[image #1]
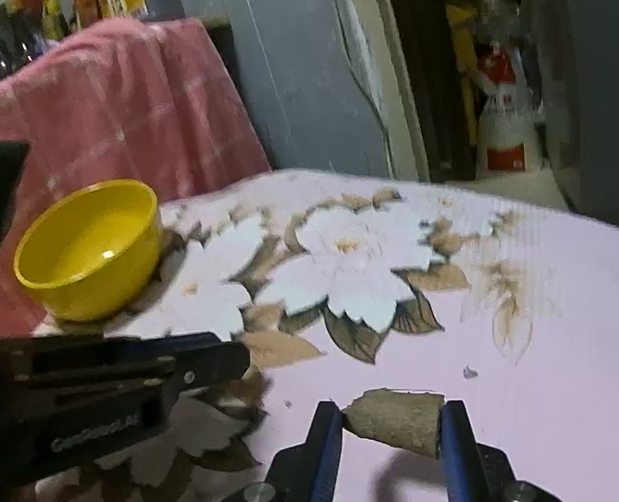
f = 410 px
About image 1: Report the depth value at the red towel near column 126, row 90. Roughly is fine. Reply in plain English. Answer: Its depth is about 17 inches.
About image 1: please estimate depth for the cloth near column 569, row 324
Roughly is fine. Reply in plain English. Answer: I'd say 6 inches.
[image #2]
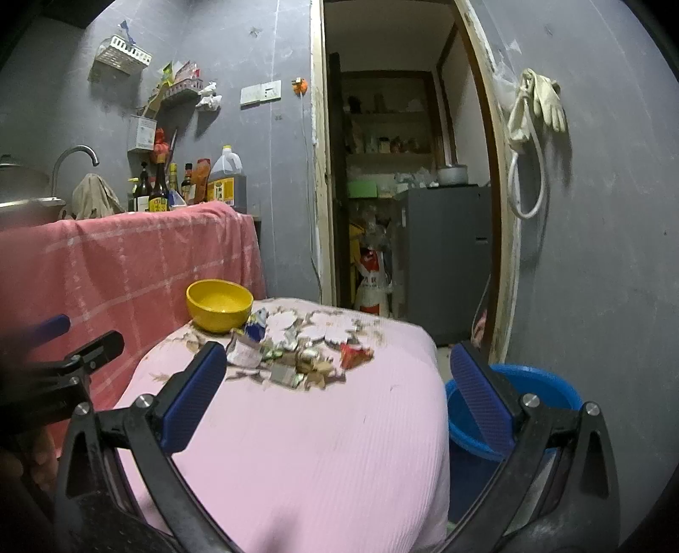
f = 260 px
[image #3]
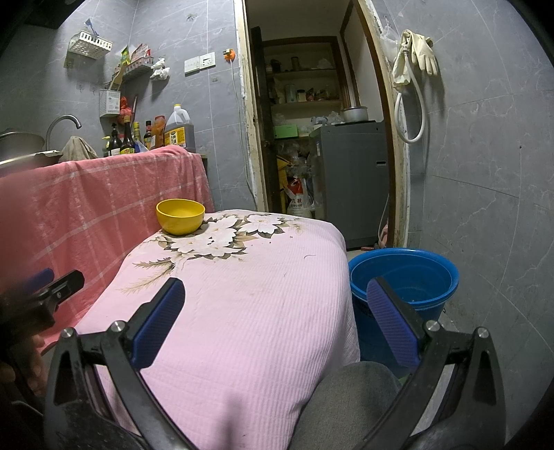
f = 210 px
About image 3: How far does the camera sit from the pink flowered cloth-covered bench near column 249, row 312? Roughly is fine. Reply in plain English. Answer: 10 inches or so.
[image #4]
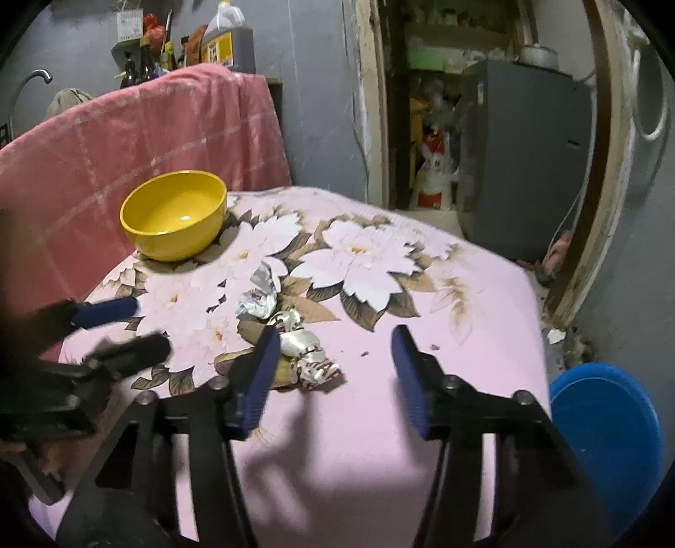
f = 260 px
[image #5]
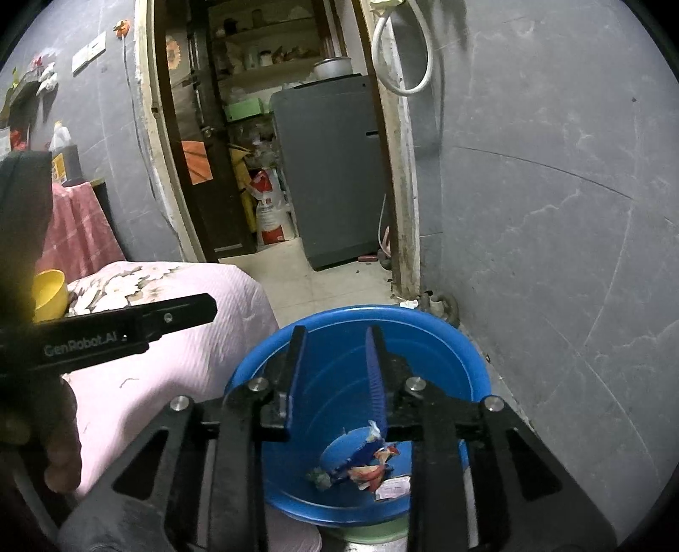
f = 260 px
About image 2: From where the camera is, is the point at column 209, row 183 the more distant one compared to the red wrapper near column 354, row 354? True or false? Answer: true
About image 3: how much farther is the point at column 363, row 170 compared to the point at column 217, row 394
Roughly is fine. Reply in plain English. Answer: by 44 inches
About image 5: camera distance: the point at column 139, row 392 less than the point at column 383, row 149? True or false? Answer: true
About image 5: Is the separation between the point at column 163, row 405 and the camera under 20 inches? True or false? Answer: true
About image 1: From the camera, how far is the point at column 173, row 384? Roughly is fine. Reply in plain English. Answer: Around 6 inches.
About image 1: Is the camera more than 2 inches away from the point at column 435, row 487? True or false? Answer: true
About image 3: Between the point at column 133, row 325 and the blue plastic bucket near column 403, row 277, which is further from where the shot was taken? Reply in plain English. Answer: The blue plastic bucket near column 403, row 277, by depth.
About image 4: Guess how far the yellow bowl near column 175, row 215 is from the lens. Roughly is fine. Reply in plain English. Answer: Somewhere near 12 inches.
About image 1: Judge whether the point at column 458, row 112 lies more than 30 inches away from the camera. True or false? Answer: true
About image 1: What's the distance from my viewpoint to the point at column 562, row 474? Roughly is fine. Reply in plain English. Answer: 4 inches, roughly.
